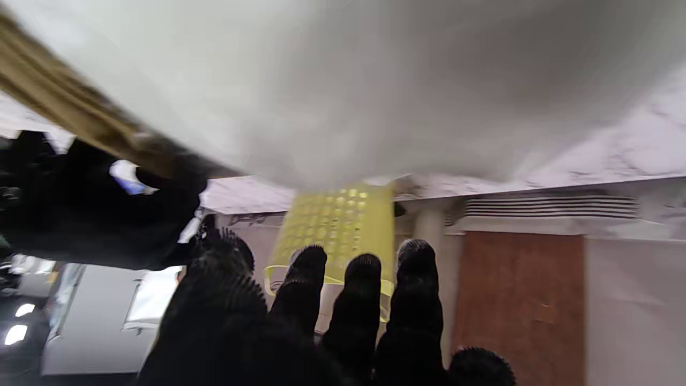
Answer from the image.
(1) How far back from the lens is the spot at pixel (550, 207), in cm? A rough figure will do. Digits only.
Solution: 43
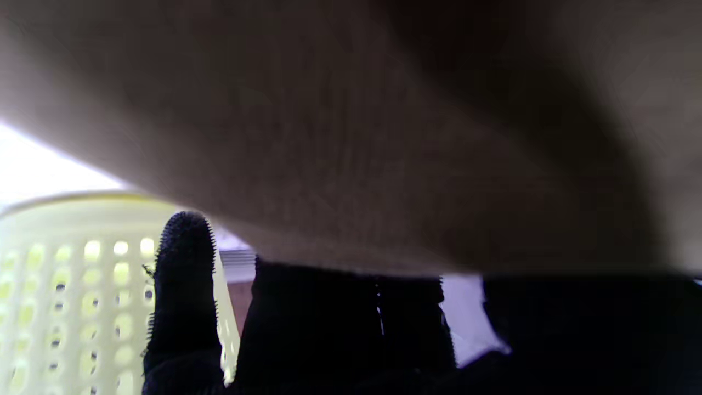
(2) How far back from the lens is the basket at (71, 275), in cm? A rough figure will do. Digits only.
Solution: 19
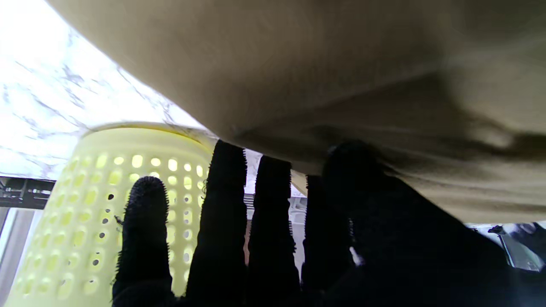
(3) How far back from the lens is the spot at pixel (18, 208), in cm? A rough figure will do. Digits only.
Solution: 37
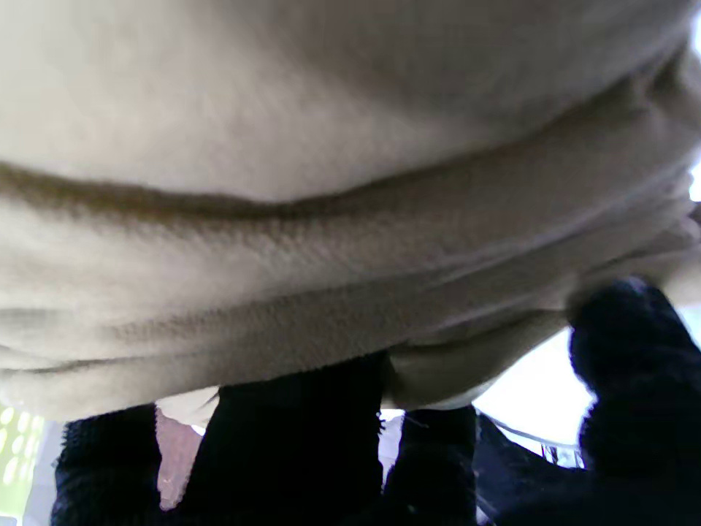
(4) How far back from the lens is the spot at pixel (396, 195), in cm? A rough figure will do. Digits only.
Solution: 7
